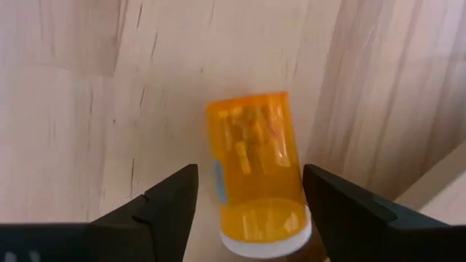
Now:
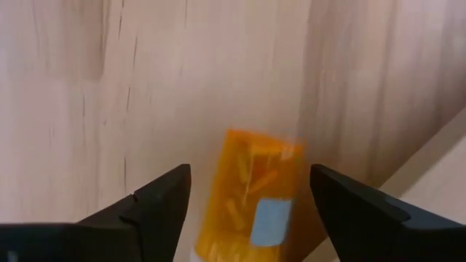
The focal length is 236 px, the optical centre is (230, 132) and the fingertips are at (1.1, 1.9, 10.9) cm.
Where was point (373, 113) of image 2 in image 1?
[379, 127]
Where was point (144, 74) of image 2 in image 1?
[162, 72]
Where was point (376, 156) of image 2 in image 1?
[375, 170]
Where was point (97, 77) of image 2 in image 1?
[109, 73]
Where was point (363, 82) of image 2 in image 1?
[376, 94]
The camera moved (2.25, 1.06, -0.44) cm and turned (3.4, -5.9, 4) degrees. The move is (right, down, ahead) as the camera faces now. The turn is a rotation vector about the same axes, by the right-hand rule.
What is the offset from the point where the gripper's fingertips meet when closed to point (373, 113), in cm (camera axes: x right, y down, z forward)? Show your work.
Same point in image 1: (379, 127)
Lens distortion: small
Corrected for the turn = (379, 127) rotated by (-3.4, 5.9, -4) degrees = (415, 129)
Parallax in x = 415 - 373 = 42 px
Pixels from centre = 415 - 230 = 185 px
Depth = (focal length * move right - pixels from centre * move ahead) / parallax = (236 * 2.25 - 185 * (-0.44)) / 42 = (531 - (-81.4)) / 42 = 612.4 / 42 = 14.6 cm
Right of the camera = (x - centre x) * depth / focal length = (373 - 230) * 14.6 / 236 = 8.8 cm
Down from the camera = (y - centre y) * depth / focal length = (113 - 132) * 14.6 / 236 = -1.2 cm
Offset = (right, down, depth) - fingertips = (8.8, -1.2, 14.6) - (1.1, 1.9, 10.9) = (7.7, -3.1, 3.7) cm
If I closed now, would that point be between the fingertips? no
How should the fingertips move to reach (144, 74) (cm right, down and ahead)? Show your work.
Same point in image 1: (162, 72)
Lens distortion: small
Corrected for the turn = (162, 72) rotated by (-3.4, 5.9, -4) degrees = (185, 92)
Parallax in x = 185 - 144 = 41 px
Pixels from centre = 185 - 230 = -45 px
Depth = (focal length * move right - pixels from centre * move ahead) / parallax = (236 * 2.25 - (-45) * (-0.44)) / 41 = (531 - 19.8) / 41 = 511.2 / 41 = 12.5 cm
Right of the camera = (x - centre x) * depth / focal length = (144 - 230) * 12.5 / 236 = -4.6 cm
Down from the camera = (y - centre y) * depth / focal length = (74 - 132) * 12.5 / 236 = -3.1 cm
Offset = (right, down, depth) - fingertips = (-4.6, -3.1, 12.5) - (1.1, 1.9, 10.9) = (-5.7, -5.0, 1.6) cm
If I closed now, would that point be between the fingertips? no
